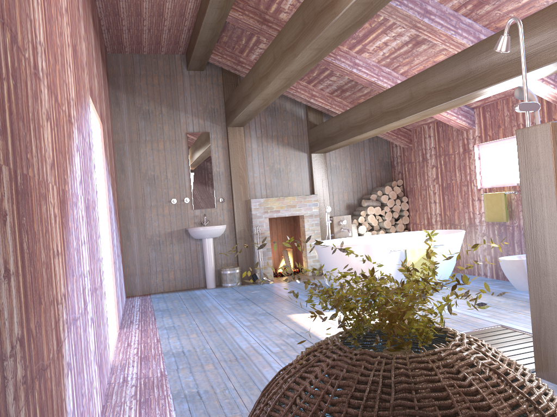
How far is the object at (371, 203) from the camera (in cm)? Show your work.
Edge pixels: (361, 203), (380, 203)
Actual span ≈ 32.2 cm
Apparent span = 380 - 361 = 19 px
Focal length ≈ 480 px
Distance from the camera = focal length * actual span / apparent span = 480 * 32.2 / 19 = 813.5 cm
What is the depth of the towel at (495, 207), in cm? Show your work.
Edge pixels: (495, 192), (495, 222)
Actual span ≈ 36.1 cm
Apparent span = 222 - 192 = 30 px
Distance from the camera = focal length * actual span / apparent span = 480 * 36.1 / 30 = 577.6 cm
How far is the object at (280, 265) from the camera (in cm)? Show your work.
Edge pixels: (282, 257), (277, 273)
Actual span ≈ 28.9 cm
Apparent span = sqrt((282 - 277)^2 + (273 - 257)^2) = 17 px
Distance from the camera = focal length * actual span / apparent span = 480 * 28.9 / 17 = 816.0 cm
